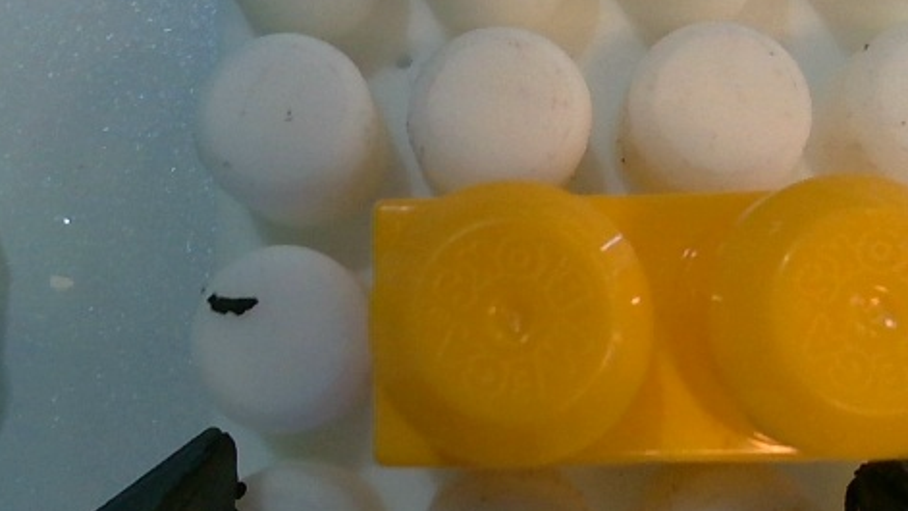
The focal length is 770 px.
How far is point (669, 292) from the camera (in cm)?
8.4
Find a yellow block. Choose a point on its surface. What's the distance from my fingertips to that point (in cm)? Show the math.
Where the fingertips would meet: pixel (541, 463), depth ≈ 10.2 cm
Yellow block: pixel (812, 319), depth ≈ 7.0 cm
Forward = object depth - fingertip depth = 7.0 - 10.2 = -3.2 cm
Right of the fingertips ≈ 2.2 cm
Down from the fingertips ≈ -2.0 cm
Total distance = sqrt(forward^2 + right^2 + down^2) = sqrt((-3.2)^2 + 2.2^2 + (-2.0)^2) = 4.4 cm
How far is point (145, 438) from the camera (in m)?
0.134
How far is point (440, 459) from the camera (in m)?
0.078
